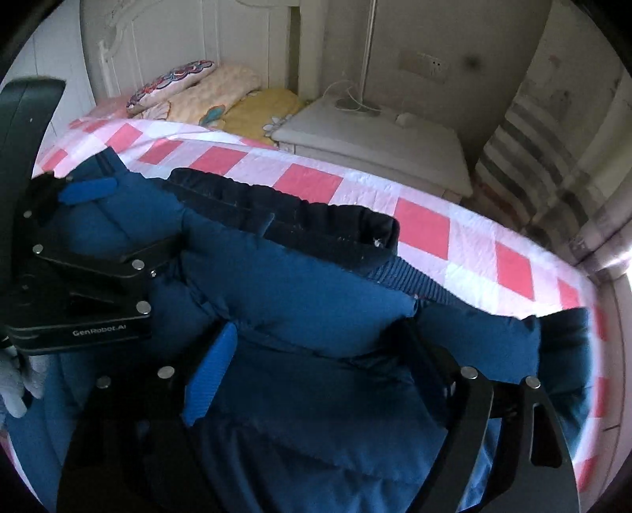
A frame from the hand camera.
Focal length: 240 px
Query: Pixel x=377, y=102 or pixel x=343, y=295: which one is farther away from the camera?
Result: pixel x=377, y=102
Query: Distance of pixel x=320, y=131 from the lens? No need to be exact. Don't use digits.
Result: fifty-nine centimetres
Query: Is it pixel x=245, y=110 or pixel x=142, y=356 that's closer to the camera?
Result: pixel x=142, y=356
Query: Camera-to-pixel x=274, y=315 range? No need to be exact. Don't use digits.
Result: eleven centimetres
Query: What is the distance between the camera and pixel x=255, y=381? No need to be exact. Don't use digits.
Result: ten centimetres
